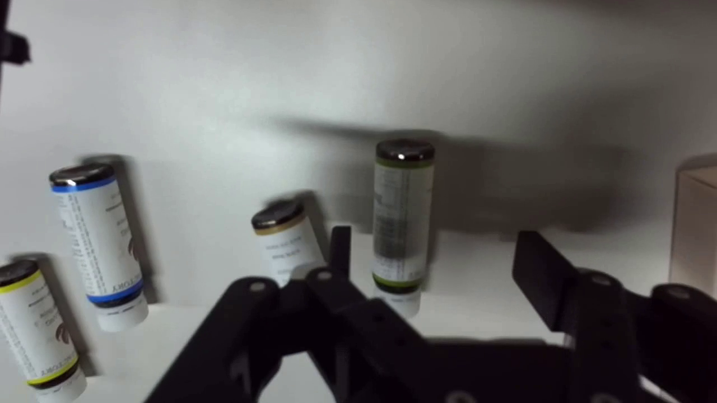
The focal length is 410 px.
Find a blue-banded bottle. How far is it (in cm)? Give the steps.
Position in the image: (98, 241)
Edge pixels: (78, 166), (130, 327)
Apparent size = sqrt((130 - 78)**2 + (327 - 166)**2) = 169 px
Actual size ~ 8.1 cm
Distance = focal length * actual size / apparent size = 410 * 8.1 / 169 = 19.7 cm
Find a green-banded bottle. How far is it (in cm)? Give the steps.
Position in the image: (403, 219)
Edge pixels: (372, 226), (430, 230)
Apparent size = sqrt((430 - 372)**2 + (230 - 226)**2) = 58 px
Actual size ~ 2.5 cm
Distance = focal length * actual size / apparent size = 410 * 2.5 / 58 = 17.7 cm
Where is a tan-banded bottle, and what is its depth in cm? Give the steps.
Position in the image: (285, 247)
Edge pixels: (262, 250), (313, 229)
Apparent size = sqrt((313 - 262)**2 + (250 - 229)**2) = 55 px
Actual size ~ 2.4 cm
Distance = focal length * actual size / apparent size = 410 * 2.4 / 55 = 17.9 cm
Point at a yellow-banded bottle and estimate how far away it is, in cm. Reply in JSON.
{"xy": [39, 330], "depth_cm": 20.4}
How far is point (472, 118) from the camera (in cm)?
17.4
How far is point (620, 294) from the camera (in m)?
0.115
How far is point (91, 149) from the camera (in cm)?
18.8
